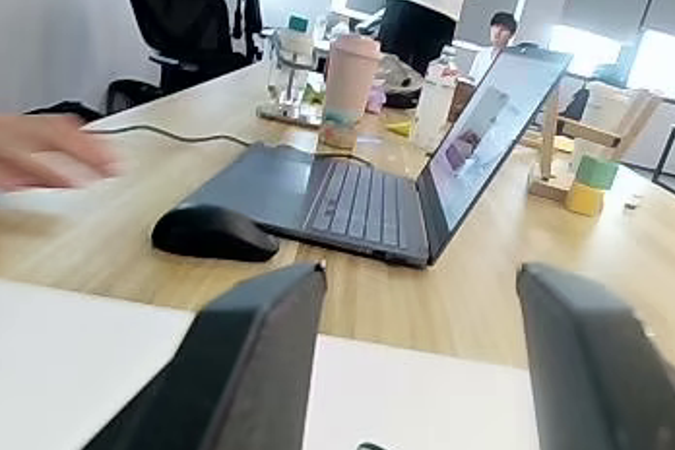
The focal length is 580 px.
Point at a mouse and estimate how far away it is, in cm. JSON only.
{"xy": [216, 229], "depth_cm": 44.1}
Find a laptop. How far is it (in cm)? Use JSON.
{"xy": [388, 181], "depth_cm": 75.4}
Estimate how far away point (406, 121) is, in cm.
122.9
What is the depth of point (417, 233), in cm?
59.2
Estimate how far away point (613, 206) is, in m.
0.965
